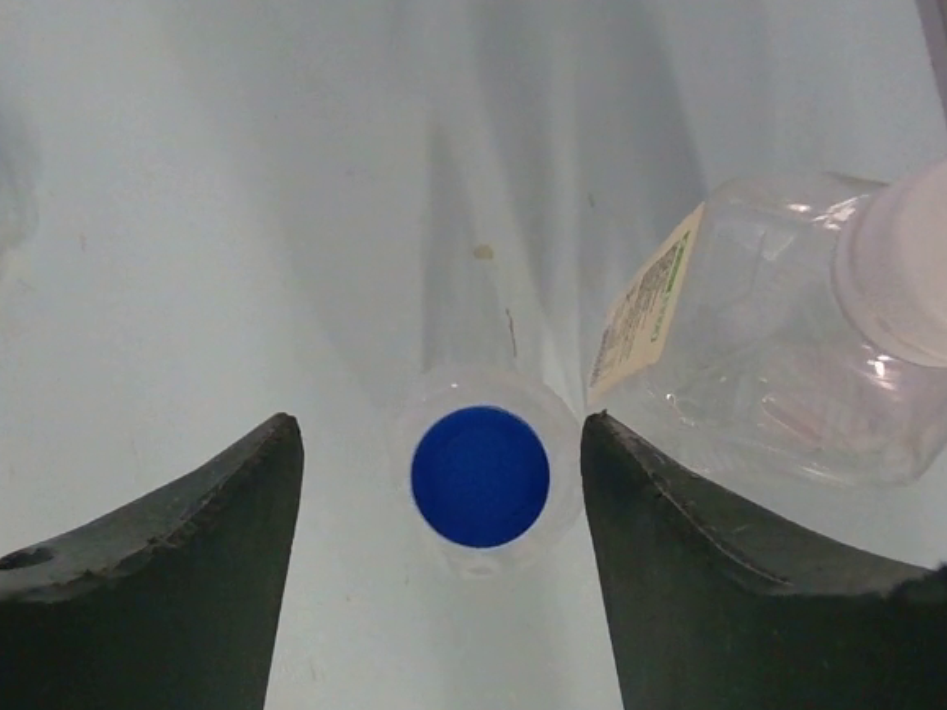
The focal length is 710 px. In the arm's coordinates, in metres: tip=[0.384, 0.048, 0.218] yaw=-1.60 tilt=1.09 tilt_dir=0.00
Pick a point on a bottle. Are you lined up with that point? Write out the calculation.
Bottle: at (828, 303)
Going straight down, the gripper lands at: (439, 430)
Offset right in the image ~ 0.087 m
Offset up in the image ~ 0.028 m
Image right, in the arm's axes = (cos(yaw), sin(yaw)) = (cos(-1.60), sin(-1.60)) = (-0.029, -1.000)
Image up, in the arm's axes = (-sin(yaw), cos(yaw)) = (1.000, -0.029)
Move = offset right * image right + offset up * image up = 0.087 * (-0.029, -1.000) + 0.028 * (1.000, -0.029) = (0.025, -0.088) m
Target = tip + move = (0.384, 0.048) + (0.025, -0.088) = (0.409, -0.040) m
Length of the move = sqrt(0.025**2 + (-0.088)**2) = 0.091 m
Lined up (within 0.02 m)? 0.091 >= 0.02, so no
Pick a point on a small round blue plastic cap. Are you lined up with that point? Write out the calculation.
Small round blue plastic cap: at (481, 475)
Going straight down, the gripper lands at: (439, 430)
Offset right in the image ~ 0.008 m
Offset up in the image ~ -0.010 m
Image right, in the arm's axes = (cos(yaw), sin(yaw)) = (cos(-1.60), sin(-1.60)) = (-0.029, -1.000)
Image up, in the arm's axes = (-sin(yaw), cos(yaw)) = (1.000, -0.029)
Move = offset right * image right + offset up * image up = 0.008 * (-0.029, -1.000) + (-0.010) * (1.000, -0.029) = (-0.010, -0.008) m
Target = tip + move = (0.384, 0.048) + (-0.010, -0.008) = (0.374, 0.040) m
Length of the move = sqrt((-0.010)**2 + (-0.008)**2) = 0.013 m
Lined up (within 0.02 m)? 0.013 < 0.02, so yes
